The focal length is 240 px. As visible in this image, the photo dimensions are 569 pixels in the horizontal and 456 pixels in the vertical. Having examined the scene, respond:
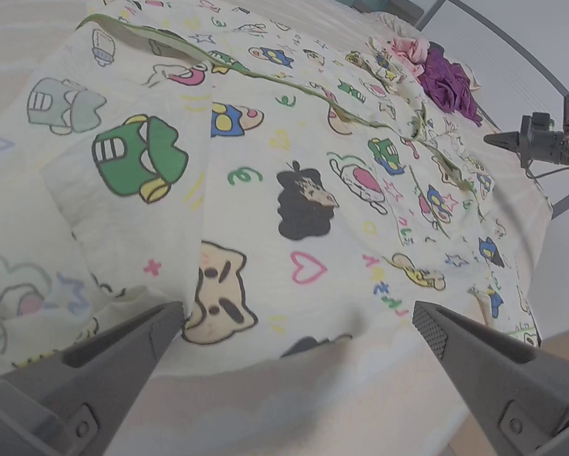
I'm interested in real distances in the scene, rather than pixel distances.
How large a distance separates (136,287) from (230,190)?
7.2cm

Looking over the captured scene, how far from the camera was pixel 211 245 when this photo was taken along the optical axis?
114mm

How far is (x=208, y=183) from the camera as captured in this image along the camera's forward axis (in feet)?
0.437

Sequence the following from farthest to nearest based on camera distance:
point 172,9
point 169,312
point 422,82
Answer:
point 422,82 > point 172,9 > point 169,312

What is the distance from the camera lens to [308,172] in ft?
0.586

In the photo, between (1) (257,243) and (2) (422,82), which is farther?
(2) (422,82)

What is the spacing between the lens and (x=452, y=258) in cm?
19.0

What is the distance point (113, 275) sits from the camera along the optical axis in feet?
0.287

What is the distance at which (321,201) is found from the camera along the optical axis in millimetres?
167

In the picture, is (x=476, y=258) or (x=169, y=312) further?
(x=476, y=258)

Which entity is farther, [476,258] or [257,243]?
[476,258]

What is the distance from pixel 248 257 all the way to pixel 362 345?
76 mm

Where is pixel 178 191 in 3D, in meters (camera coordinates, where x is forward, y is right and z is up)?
(0.116, -0.053, 0.017)

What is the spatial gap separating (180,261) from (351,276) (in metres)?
0.090

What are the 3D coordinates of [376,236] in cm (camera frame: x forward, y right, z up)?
(17.0, 6.6, -0.7)

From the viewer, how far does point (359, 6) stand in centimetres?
122.1

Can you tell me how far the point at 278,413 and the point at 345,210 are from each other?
0.132 metres

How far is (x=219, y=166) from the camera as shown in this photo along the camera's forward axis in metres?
0.143

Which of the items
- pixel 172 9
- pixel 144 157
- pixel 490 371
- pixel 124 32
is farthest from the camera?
pixel 172 9

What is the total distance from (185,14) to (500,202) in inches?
25.17

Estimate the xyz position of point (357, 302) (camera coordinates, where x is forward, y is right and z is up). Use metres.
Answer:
(0.130, 0.040, -0.042)

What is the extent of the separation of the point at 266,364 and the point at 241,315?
2.4 centimetres

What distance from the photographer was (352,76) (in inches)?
13.10
